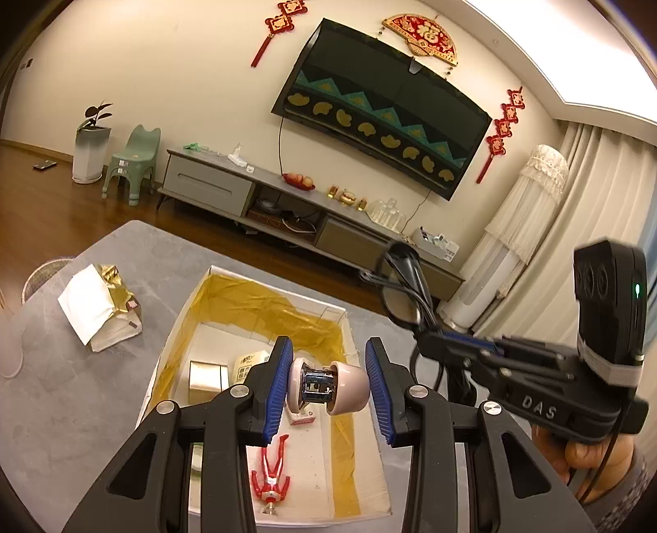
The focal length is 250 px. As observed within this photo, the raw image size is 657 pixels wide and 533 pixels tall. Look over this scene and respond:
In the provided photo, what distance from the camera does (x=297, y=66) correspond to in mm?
1176

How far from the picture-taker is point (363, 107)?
1344 millimetres

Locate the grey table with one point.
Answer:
[62, 390]

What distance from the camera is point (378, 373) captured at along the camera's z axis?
0.097 m

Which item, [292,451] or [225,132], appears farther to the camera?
[225,132]

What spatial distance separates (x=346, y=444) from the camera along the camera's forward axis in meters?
0.255

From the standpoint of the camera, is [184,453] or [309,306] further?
[309,306]

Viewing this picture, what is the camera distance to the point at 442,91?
1.261 meters

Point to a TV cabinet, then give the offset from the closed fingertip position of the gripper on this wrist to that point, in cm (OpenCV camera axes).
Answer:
[288, 213], offset (-27.5, -47.1, 153.5)

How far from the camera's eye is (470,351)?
0.457 feet

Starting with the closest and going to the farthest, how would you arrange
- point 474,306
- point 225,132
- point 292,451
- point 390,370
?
point 390,370
point 292,451
point 225,132
point 474,306

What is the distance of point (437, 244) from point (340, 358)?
177.1 cm

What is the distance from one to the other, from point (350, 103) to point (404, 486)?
1781 millimetres

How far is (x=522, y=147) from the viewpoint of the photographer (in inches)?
60.31

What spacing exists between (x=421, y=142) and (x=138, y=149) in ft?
6.616

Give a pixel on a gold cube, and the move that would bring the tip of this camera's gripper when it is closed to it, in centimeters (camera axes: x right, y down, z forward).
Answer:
[205,379], offset (-15.0, 9.0, 13.5)

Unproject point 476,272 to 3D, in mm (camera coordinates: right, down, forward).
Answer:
(1173, -40, 1754)

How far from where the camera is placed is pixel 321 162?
1.637 m

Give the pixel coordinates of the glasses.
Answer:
(400, 287)

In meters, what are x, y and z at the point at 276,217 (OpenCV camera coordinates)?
(-0.336, -0.393, 1.577)

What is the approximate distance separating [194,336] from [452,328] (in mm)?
2033
